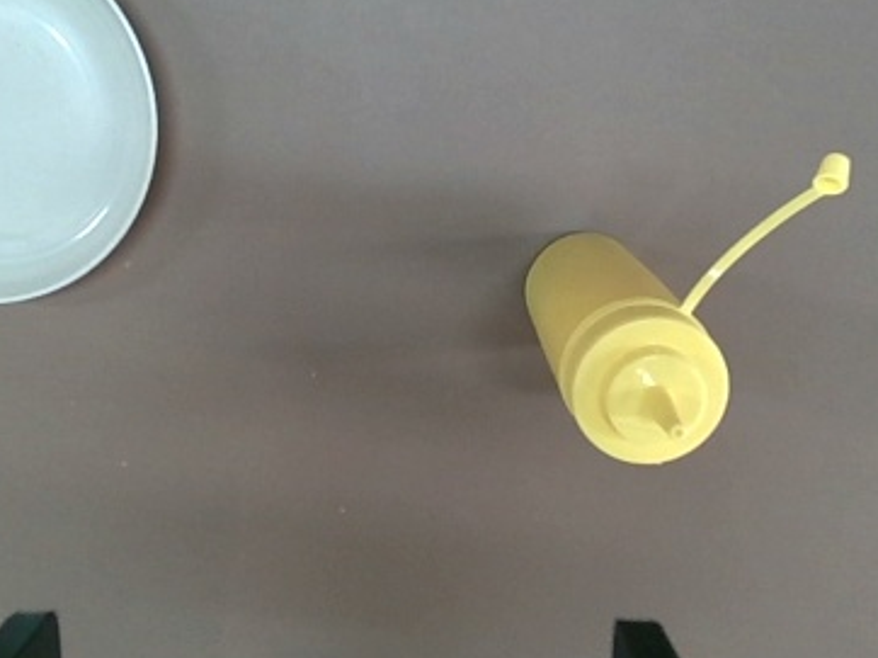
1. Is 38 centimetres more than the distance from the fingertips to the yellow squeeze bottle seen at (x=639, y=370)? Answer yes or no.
Yes
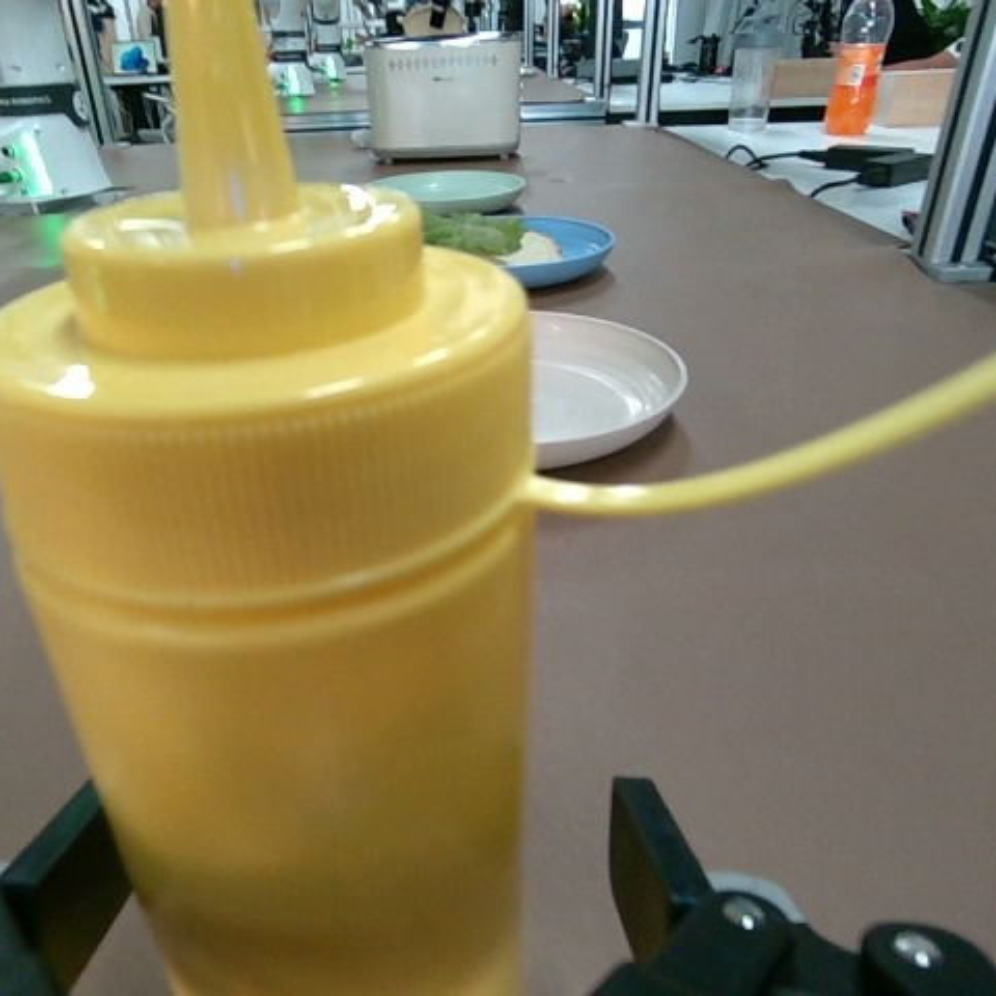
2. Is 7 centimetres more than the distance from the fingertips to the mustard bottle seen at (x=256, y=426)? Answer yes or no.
No
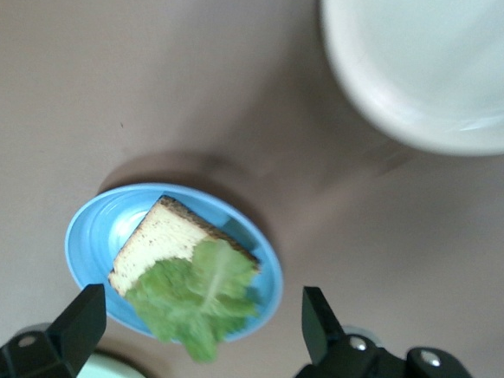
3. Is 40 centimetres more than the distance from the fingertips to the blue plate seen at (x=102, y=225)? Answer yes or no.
Yes
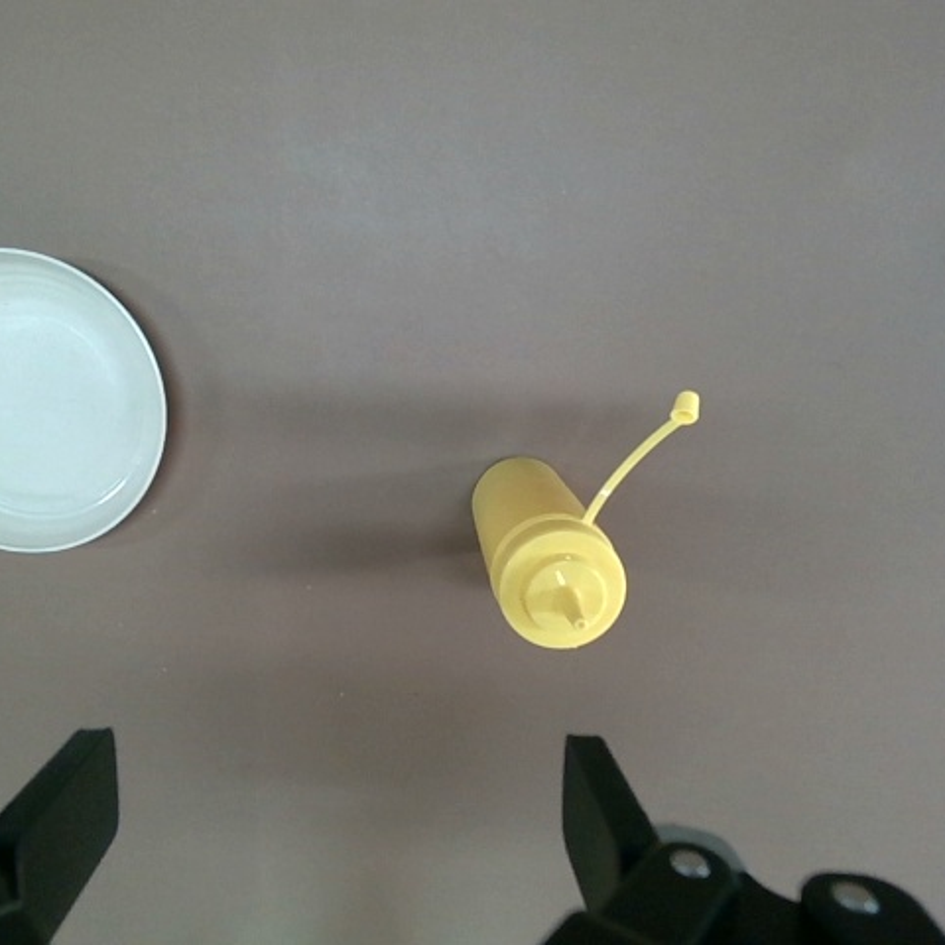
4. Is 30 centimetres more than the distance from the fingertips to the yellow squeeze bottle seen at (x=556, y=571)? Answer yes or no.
Yes
